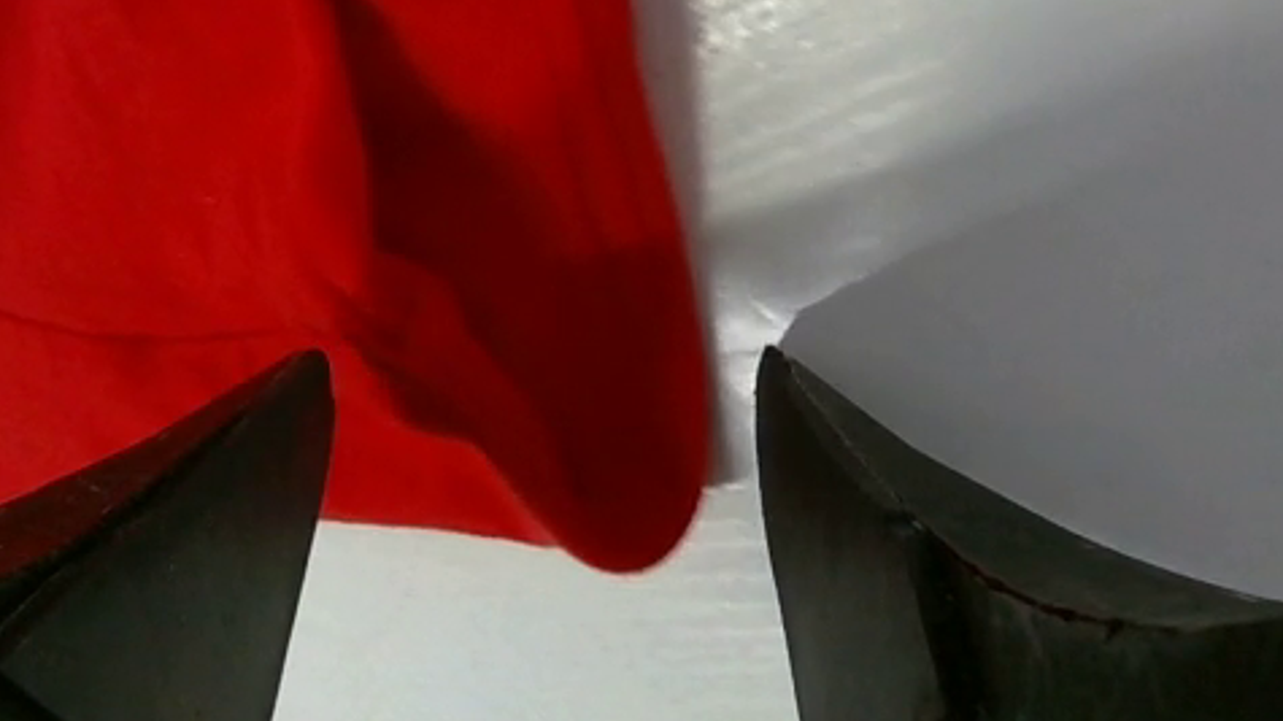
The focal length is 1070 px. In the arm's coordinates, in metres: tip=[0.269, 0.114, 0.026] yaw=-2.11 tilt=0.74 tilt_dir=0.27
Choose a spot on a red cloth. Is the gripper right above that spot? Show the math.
Red cloth: pixel (163, 36)
Going straight down, the gripper lands at: (606, 333)
Error right in the image ≈ -0.087 m
Error up in the image ≈ 0.038 m
Image right, in the arm's axes = (cos(yaw), sin(yaw)) = (cos(-2.11), sin(-2.11)) = (-0.513, -0.858)
Image up, in the arm's axes = (-sin(yaw), cos(yaw)) = (0.858, -0.513)
Move = error right × image right + error up × image up = -0.087 × (-0.513, -0.858) + 0.038 × (0.858, -0.513) = (0.077, 0.055) m
Target = tip + move = (0.269, 0.114) + (0.077, 0.055) = (0.346, 0.169) m
Distance to move = √(0.077² + 0.055²) = 0.095 m
Lined up (within 0.02 m)? 0.095 ≥ 0.02, so no
